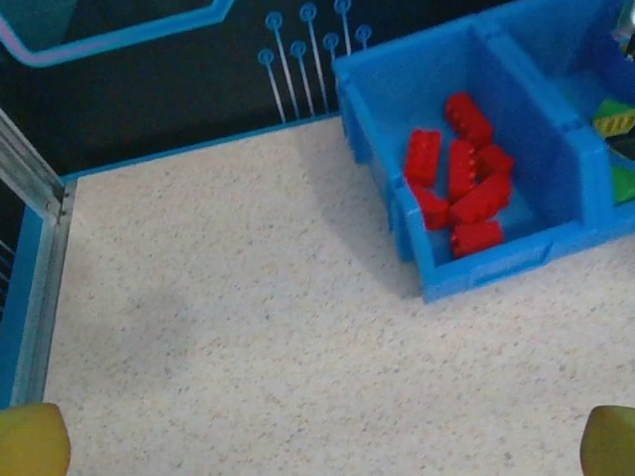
Query: Where would you grab the blue tray located at (534, 84), its right or left side, to pull it out toward the nearest side edge of the image?
A) right
B) left
Result: A) right
Query: Which border of the frame, right or left, lies furthest from the red lego located at (424, 143)?
A) left
B) right
Result: A) left
